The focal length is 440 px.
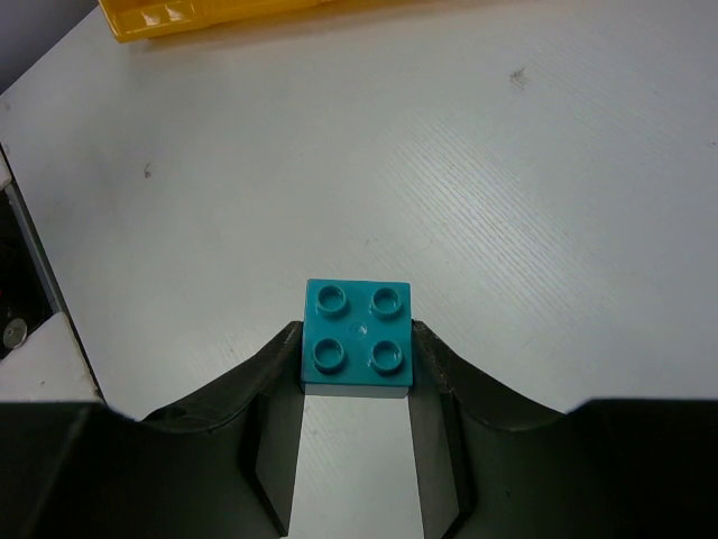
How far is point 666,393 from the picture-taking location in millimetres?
258

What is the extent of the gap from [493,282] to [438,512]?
23.9 cm

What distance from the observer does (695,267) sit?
0.894ft

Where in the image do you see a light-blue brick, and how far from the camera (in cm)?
(357, 335), 12.6 cm

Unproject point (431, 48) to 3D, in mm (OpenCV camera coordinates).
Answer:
(66, -189, 380)

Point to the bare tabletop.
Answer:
(539, 181)

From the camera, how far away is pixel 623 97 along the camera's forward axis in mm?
318

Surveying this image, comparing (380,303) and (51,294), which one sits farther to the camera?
(51,294)

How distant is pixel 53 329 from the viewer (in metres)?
0.418

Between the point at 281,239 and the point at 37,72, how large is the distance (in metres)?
0.448

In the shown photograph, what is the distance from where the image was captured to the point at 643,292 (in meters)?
0.277

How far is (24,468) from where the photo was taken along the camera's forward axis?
0.101ft

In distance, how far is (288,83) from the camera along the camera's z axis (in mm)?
418

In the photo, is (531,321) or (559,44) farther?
(559,44)

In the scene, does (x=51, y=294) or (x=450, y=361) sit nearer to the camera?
(x=450, y=361)

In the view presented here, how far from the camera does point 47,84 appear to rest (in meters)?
0.540

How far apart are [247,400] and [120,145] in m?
0.475

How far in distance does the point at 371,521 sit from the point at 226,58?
44.1 cm

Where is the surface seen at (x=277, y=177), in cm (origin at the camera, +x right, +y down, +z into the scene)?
(-6.8, -7.9, 39.0)
